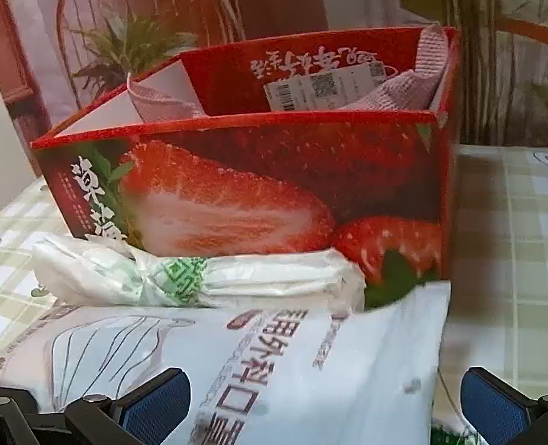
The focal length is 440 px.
1. Say the depth of the spot at (289, 296). In cm, please. No need to be exact. Write numbers in words.
Twenty-four centimetres.
2. How far does the spot at (475, 389) lie from the point of view of this shot in cm? No need to be exact. Write numbers in words.
Eleven centimetres.
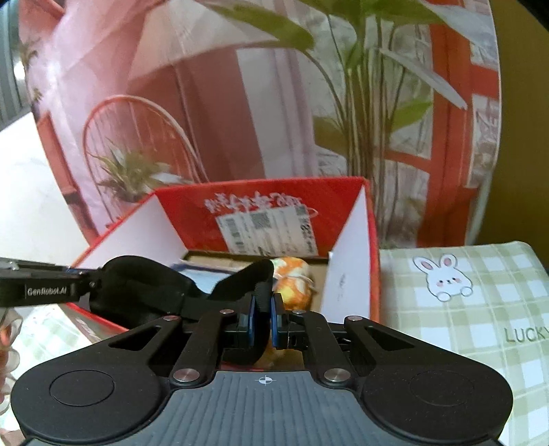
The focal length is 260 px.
3. Say the depth of the spot at (152, 248). In cm, please. No need to be exact. Write numbers in words.
Thirty-six centimetres.
4. How far does the spot at (175, 256) lie from the point of view of this shot in cm? No need to be exact. Write numbers in words.
Forty centimetres.
